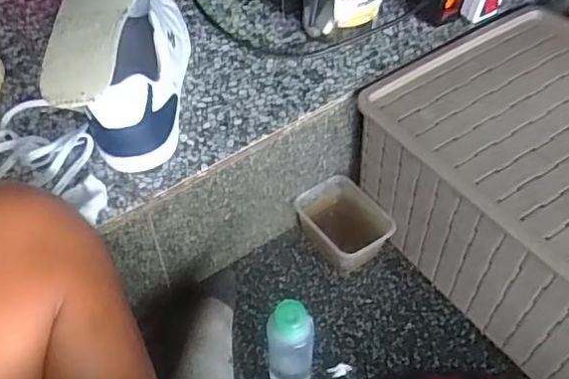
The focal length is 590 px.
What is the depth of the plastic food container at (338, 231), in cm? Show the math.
Endpoints: (307, 190), (374, 257)
Real size ≈ 11.4 cm
Size in the image = √((374 − 307)² + (257 − 190)²) = 95 px
Depth = focal length × real size / size in the image = 590 × 11.4 / 95 = 70.8 cm
